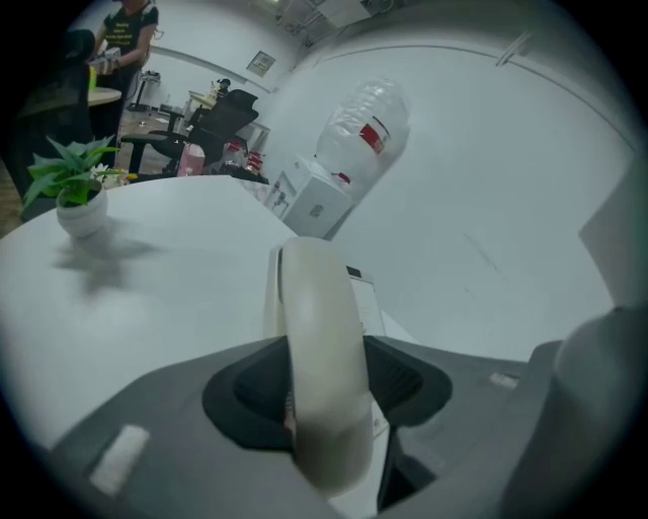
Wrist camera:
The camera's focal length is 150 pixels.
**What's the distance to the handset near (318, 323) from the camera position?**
~8.8cm.

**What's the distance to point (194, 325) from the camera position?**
~10.4cm.

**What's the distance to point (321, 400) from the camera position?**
~6.9cm.

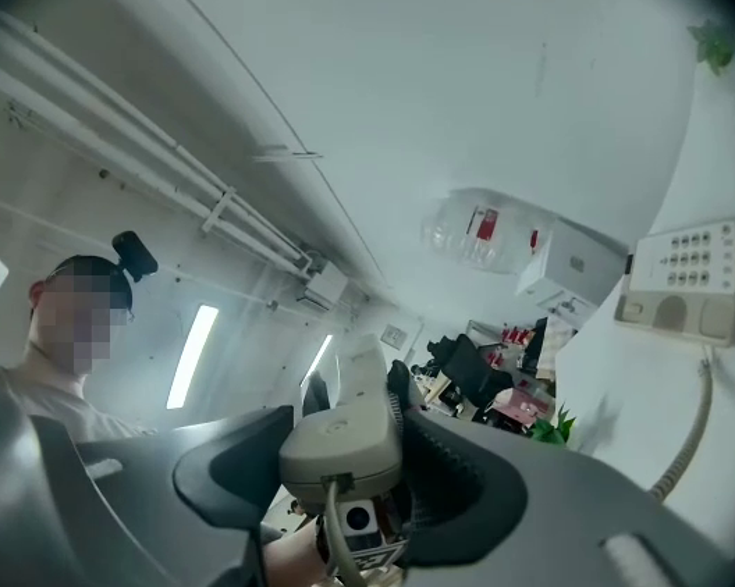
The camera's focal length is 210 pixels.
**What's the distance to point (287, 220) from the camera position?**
~258.9cm.

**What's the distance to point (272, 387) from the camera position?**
~392.2cm.

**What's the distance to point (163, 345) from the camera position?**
~180.0cm.

